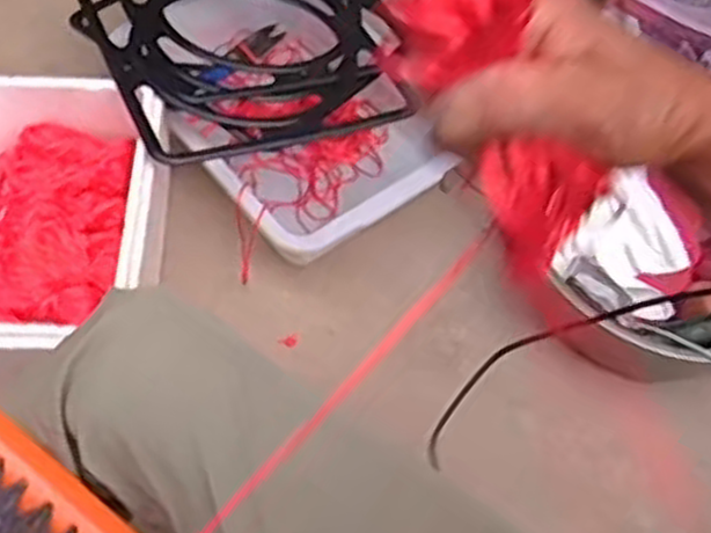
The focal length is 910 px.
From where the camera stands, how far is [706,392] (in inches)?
38.73

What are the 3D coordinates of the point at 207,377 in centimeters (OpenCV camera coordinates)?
(-8.9, 6.6, 54.9)

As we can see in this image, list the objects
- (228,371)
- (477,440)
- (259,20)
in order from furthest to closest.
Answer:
(259,20) > (477,440) > (228,371)

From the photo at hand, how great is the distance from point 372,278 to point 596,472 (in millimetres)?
302

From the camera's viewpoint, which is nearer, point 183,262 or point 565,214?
point 565,214

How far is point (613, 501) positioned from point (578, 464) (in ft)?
0.154

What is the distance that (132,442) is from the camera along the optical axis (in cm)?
54.0

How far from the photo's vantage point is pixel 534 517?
921mm

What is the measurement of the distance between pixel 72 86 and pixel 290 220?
0.975ft

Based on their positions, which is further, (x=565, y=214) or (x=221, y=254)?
(x=221, y=254)

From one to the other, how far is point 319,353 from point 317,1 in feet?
1.528

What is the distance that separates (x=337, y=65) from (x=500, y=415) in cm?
44.5

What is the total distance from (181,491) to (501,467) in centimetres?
47.9

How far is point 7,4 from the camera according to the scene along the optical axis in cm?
126.4

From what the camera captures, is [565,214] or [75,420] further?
[75,420]

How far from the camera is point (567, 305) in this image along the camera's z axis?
912mm

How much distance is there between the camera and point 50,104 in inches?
39.62

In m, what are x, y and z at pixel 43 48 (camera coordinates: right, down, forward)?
(-0.444, -0.309, 1.246)

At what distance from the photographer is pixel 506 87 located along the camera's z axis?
313mm

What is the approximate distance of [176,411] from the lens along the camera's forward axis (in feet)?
1.753

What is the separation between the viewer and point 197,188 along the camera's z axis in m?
1.079

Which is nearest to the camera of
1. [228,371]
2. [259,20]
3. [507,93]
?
[507,93]

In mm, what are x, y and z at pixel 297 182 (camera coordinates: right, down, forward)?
(-74, -106, 1131)
